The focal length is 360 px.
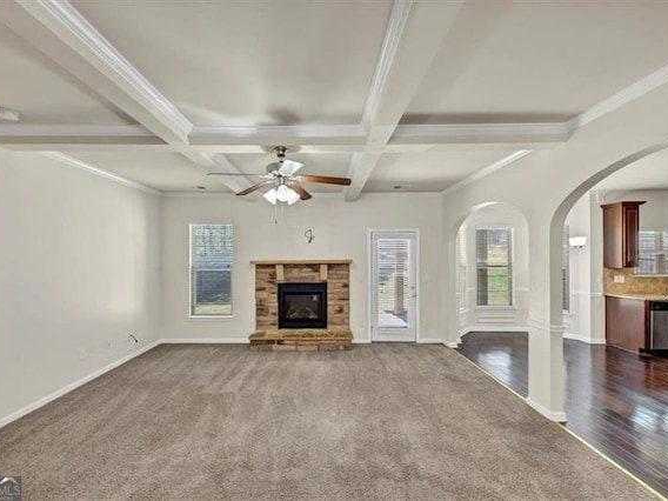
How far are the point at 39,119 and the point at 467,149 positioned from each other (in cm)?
387

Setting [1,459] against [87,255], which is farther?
[87,255]

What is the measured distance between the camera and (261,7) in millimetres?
1708

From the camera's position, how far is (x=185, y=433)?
10.6ft

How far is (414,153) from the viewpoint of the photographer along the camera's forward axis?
13.2 ft

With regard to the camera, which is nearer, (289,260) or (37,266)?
(37,266)

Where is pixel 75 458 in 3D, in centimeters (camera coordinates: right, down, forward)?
(-205, 164, 282)

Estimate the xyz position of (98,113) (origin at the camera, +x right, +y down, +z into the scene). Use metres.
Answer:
(-1.93, -1.12, 2.91)

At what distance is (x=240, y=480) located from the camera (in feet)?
8.42

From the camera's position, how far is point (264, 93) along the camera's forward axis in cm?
259

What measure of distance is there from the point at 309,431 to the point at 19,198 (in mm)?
3681

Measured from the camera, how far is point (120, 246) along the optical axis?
5.33 m

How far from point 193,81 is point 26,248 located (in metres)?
2.77

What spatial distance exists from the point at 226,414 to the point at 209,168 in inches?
108

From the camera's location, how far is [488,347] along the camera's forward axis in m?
6.36

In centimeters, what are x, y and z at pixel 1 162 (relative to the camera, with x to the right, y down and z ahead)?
(-317, -84, 337)

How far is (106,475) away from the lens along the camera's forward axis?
8.52 ft

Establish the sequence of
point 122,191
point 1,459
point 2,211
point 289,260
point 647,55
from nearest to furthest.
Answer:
point 647,55 < point 1,459 < point 2,211 < point 122,191 < point 289,260

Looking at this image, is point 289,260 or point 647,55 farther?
point 289,260

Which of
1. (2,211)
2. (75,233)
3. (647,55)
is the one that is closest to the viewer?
(647,55)

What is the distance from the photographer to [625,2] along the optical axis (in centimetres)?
173

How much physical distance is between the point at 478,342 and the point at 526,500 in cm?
453

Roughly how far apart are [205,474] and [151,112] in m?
2.66
